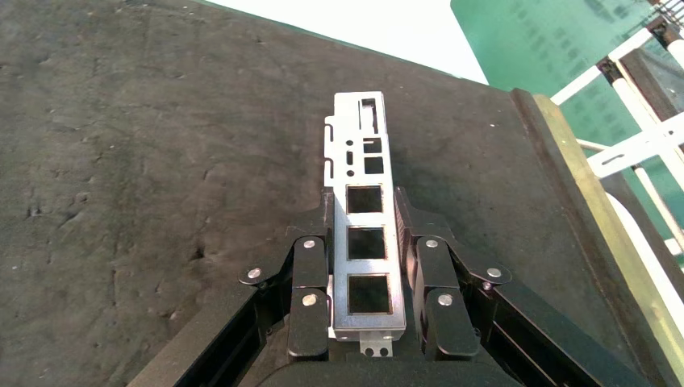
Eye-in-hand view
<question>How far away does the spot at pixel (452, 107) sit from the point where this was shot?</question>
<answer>30 cm</answer>
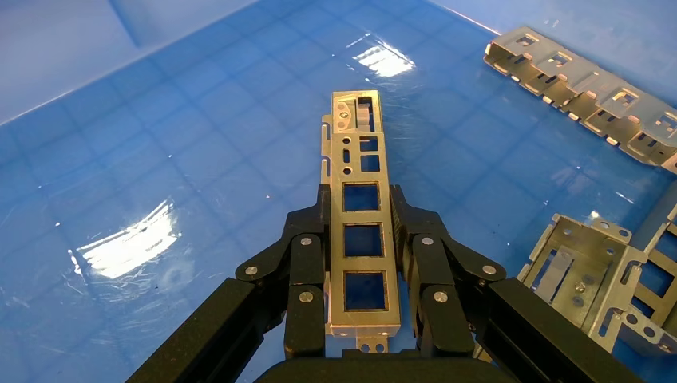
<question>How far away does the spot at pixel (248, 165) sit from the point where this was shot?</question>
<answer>19 cm</answer>
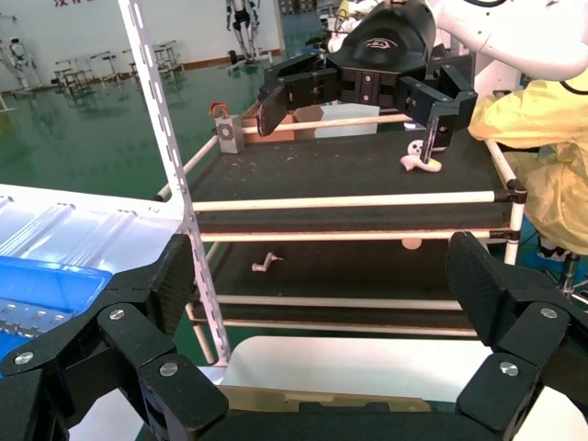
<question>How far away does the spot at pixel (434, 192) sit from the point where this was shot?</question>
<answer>117 cm</answer>
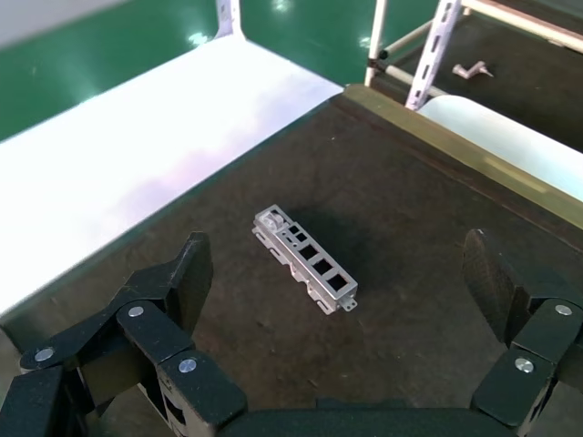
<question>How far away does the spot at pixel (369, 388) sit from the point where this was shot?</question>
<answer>33 cm</answer>
